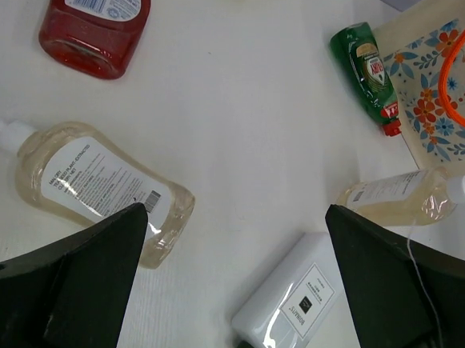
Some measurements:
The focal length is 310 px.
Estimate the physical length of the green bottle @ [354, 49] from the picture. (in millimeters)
205 mm.
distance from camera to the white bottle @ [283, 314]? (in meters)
0.346 m.
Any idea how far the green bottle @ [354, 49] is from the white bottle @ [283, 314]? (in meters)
0.431 m.
